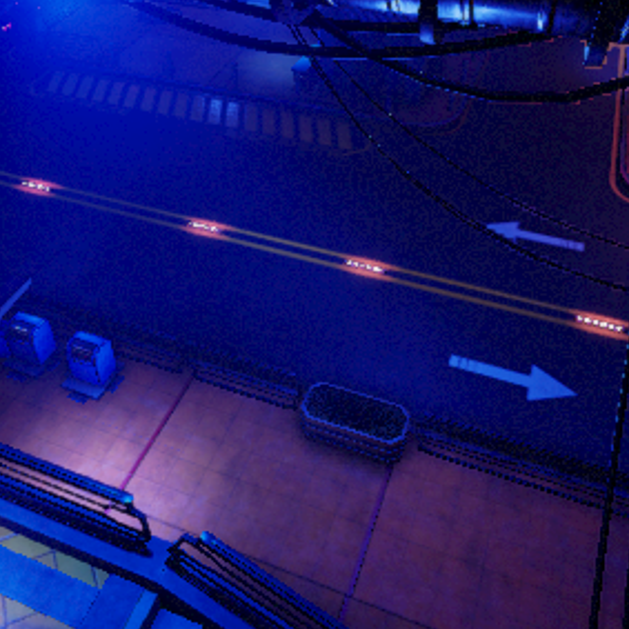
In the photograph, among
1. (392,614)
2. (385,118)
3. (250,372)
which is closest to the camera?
(392,614)

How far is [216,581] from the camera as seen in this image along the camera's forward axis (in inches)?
366

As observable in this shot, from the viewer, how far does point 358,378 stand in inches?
685

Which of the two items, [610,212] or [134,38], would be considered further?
[134,38]

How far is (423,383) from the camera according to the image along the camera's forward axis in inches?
683

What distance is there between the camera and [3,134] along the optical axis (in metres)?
25.1

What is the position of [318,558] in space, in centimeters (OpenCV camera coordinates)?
(3, 451, 1412)

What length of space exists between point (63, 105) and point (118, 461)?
1687cm

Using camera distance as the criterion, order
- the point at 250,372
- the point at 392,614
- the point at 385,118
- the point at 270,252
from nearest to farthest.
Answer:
the point at 392,614 → the point at 250,372 → the point at 270,252 → the point at 385,118

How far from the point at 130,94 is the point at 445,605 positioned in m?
21.9

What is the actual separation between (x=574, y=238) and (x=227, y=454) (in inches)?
479

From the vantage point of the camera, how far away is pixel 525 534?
574 inches

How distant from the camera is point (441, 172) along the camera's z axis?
23589 millimetres

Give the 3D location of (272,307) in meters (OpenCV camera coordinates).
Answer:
(-1.17, -0.27, 19.03)

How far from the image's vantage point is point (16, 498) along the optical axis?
951cm

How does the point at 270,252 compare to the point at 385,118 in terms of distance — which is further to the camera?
the point at 385,118

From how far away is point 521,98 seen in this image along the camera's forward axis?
27.7 feet

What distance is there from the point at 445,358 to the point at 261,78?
1554cm

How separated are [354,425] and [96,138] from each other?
1567 cm

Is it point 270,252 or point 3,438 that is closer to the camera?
point 3,438

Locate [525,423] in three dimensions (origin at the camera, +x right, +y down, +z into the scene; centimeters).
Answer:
(467, 232, 1661)

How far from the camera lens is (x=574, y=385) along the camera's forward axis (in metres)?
17.4

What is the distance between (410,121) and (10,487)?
19936 millimetres
